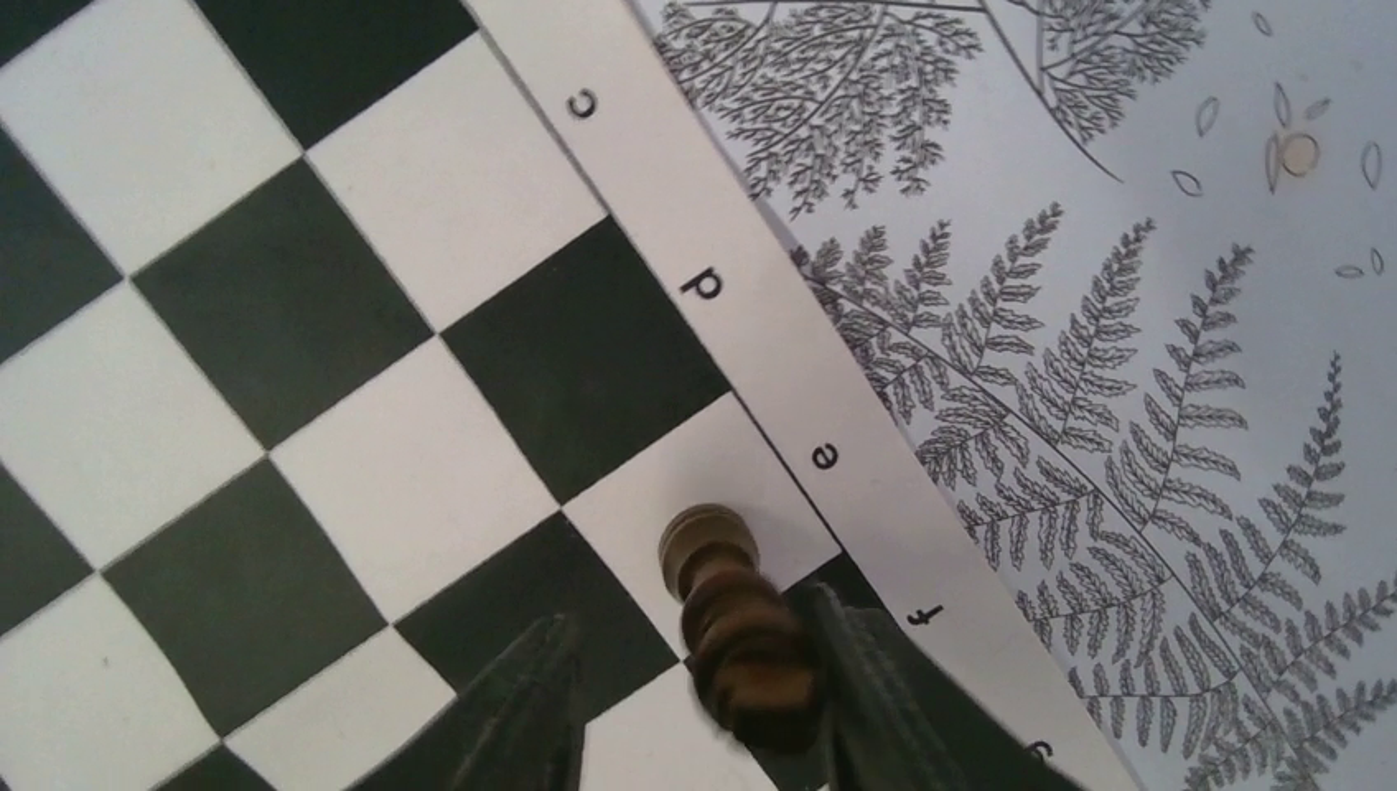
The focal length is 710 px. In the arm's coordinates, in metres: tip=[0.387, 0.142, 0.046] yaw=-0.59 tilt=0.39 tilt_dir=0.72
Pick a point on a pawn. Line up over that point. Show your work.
Pawn: pixel (753, 658)
Where the gripper would land: (716, 653)
Offset right in the picture ≈ 0.003 m
Offset up in the picture ≈ 0.006 m
Picture right, in the arm's axes = (cos(yaw), sin(yaw)) = (cos(-0.59), sin(-0.59)) = (0.831, -0.556)
Picture up, in the arm's axes = (-sin(yaw), cos(yaw)) = (0.556, 0.831)
Move = offset right · picture right + offset up · picture up = 0.003 · (0.831, -0.556) + 0.006 · (0.556, 0.831) = (0.006, 0.003) m
New position = tip + move = (0.387, 0.142) + (0.006, 0.003) = (0.393, 0.145) m
Distance to move = √(0.006² + 0.003²) = 0.007 m
Lined up to begin with (within 0.02 m)? 0.007 < 0.02, so yes
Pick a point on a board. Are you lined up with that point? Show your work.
Board: pixel (399, 350)
Where the gripper would land: (716, 653)
Offset right in the picture ≈ -0.051 m
Offset up in the picture ≈ 0.042 m
Picture right, in the arm's axes = (cos(yaw), sin(yaw)) = (cos(-0.59), sin(-0.59)) = (0.831, -0.556)
Picture up, in the arm's axes = (-sin(yaw), cos(yaw)) = (0.556, 0.831)
Move = offset right · picture right + offset up · picture up = -0.051 · (0.831, -0.556) + 0.042 · (0.556, 0.831) = (-0.019, 0.063) m
New position = tip + move = (0.387, 0.142) + (-0.019, 0.063) = (0.368, 0.205) m
Distance to move = √((-0.019)² + 0.063²) = 0.066 m
Lined up (within 0.02 m)? 0.066 ≥ 0.02, so no
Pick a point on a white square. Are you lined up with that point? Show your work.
White square: pixel (137, 116)
Where the gripper would land: (716, 653)
Offset right in the picture ≈ -0.092 m
Offset up in the picture ≈ 0.080 m
Picture right, in the arm's axes = (cos(yaw), sin(yaw)) = (cos(-0.59), sin(-0.59)) = (0.831, -0.556)
Picture up, in the arm's axes = (-sin(yaw), cos(yaw)) = (0.556, 0.831)
Move = offset right · picture right + offset up · picture up = -0.092 · (0.831, -0.556) + 0.080 · (0.556, 0.831) = (-0.032, 0.118) m
New position = tip + move = (0.387, 0.142) + (-0.032, 0.118) = (0.355, 0.260) m
Distance to move = √((-0.032)² + 0.118²) = 0.122 m
Lined up (within 0.02 m)? 0.122 ≥ 0.02, so no
